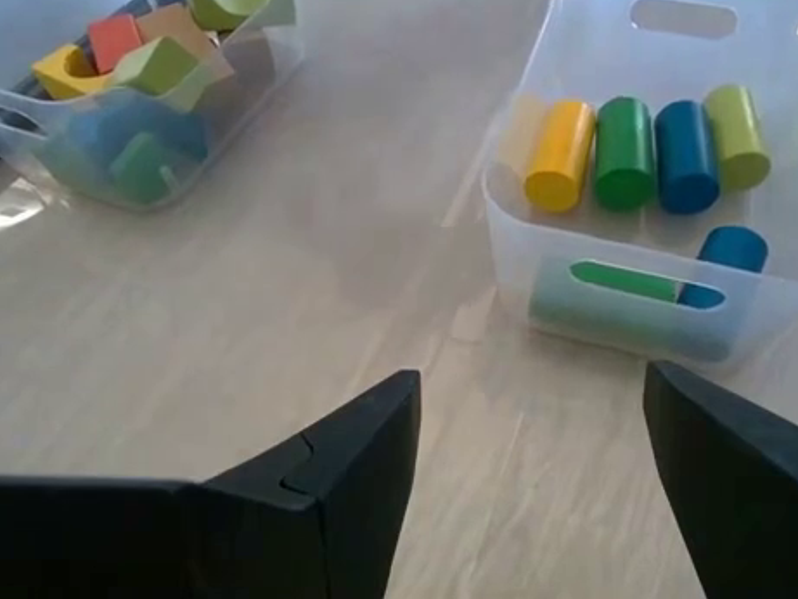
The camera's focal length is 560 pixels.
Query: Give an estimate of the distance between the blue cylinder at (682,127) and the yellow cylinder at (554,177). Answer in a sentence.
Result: In the real scene, the blue cylinder at (682,127) and the yellow cylinder at (554,177) are separated by 3.1 inches, point to point.
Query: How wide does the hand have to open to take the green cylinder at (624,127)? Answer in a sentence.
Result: The physical width of the green cylinder at (624,127) comes out to 1.1 inches.
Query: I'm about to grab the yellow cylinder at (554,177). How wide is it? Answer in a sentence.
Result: To fit around the yellow cylinder at (554,177), the fingers should spread 1.1 inches.
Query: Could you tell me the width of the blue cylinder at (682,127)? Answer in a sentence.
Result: The blue cylinder at (682,127) is approximately 1.1 inches in width.
